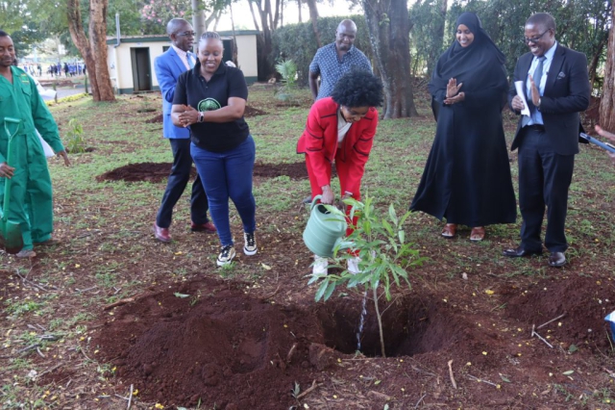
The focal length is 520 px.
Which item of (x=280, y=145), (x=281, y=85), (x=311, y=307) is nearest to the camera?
(x=311, y=307)

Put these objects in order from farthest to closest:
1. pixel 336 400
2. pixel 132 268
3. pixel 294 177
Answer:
1. pixel 294 177
2. pixel 132 268
3. pixel 336 400

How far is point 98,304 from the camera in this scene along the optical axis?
3.71m

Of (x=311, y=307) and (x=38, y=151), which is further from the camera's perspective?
(x=38, y=151)

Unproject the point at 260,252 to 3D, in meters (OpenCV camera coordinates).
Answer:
(-0.41, 0.42, 4.60)

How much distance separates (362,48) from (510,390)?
1814cm

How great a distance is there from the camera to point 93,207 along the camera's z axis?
5.93m

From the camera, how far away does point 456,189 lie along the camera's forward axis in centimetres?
480

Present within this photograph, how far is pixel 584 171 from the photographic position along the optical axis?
23.2 ft

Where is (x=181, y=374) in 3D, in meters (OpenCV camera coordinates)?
(-0.68, 0.91, 2.82)

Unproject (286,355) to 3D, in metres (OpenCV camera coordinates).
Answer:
(-0.12, 0.87, 3.02)

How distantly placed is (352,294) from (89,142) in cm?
811

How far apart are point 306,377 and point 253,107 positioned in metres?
13.7

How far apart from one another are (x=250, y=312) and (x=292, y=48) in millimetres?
21430

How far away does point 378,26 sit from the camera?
1113 centimetres

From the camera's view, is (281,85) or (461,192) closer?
(461,192)

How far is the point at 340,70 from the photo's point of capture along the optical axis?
5727 mm

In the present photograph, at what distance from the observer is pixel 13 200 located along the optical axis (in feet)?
14.4

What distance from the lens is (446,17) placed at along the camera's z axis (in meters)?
12.9

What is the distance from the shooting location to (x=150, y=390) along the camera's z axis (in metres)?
2.76

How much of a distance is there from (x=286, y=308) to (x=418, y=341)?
915mm

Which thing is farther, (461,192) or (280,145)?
(280,145)

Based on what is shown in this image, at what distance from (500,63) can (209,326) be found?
127 inches
